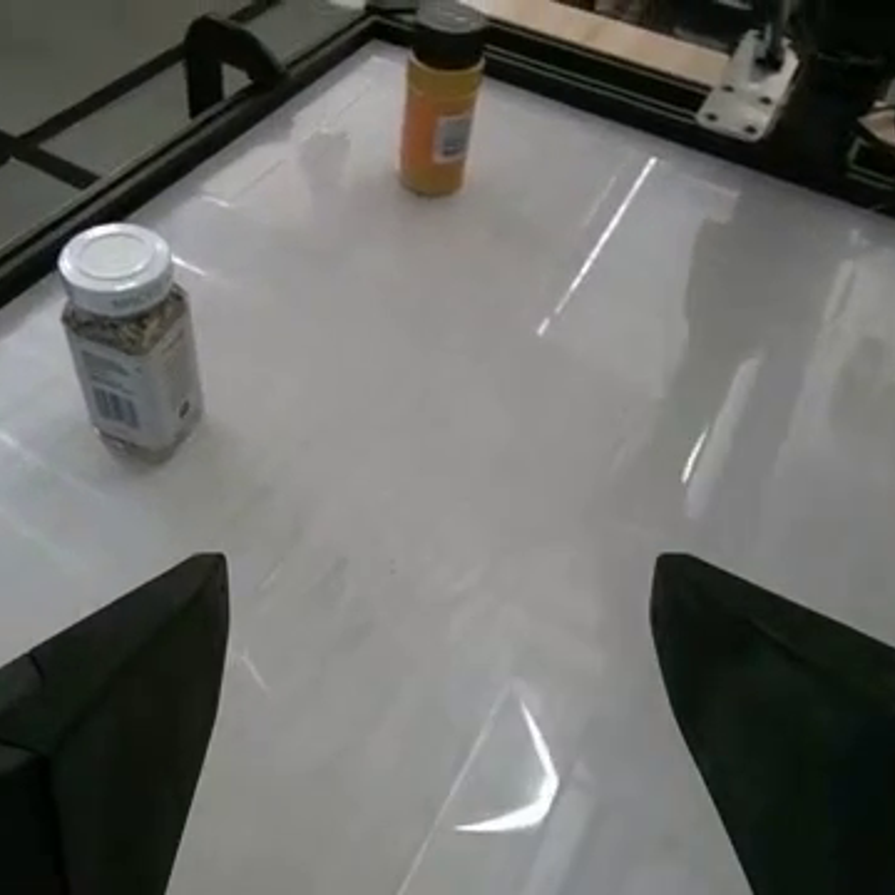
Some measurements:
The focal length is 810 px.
What lateral offset do the fingertips have to make up to be aligned with the white-lidded spice jar?
Answer: Left 0.114 metres
How far should the end effector advance along its axis to be level with the white-lidded spice jar?
Answer: 0.233 metres
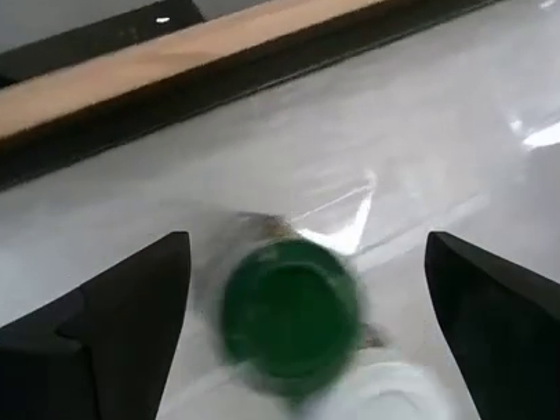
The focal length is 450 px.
What lateral offset do the fingertips have to make up to be aligned with the green lid?
Answer: Left 0.005 metres
How far should the end effector advance along its axis to be level with the green lid?
Answer: 0.007 metres
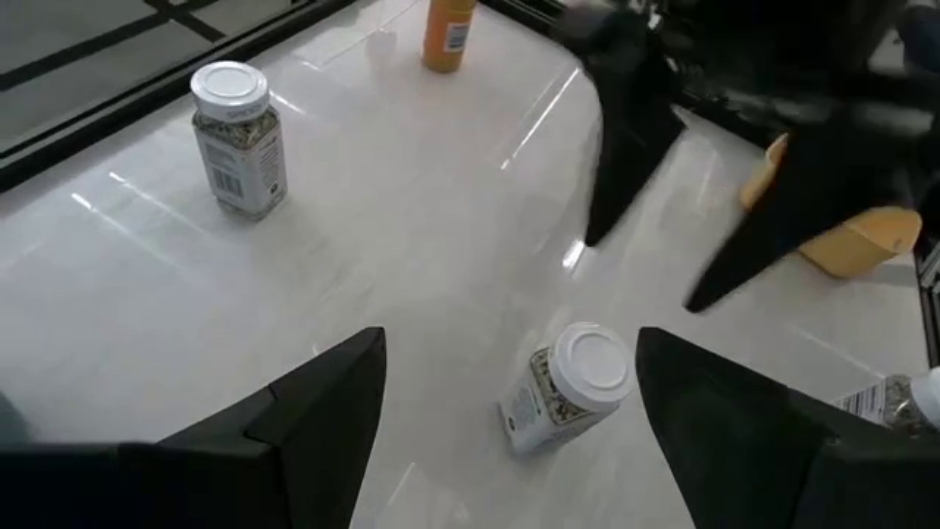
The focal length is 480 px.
What lateral offset do the fingertips have to make up to be aligned with the lid @ <226, 83>?
Answer: Left 0.165 metres
How far should the end effector advance along its axis to be level with the white-capped jar @ <237, 122>?
Answer: 0.214 metres
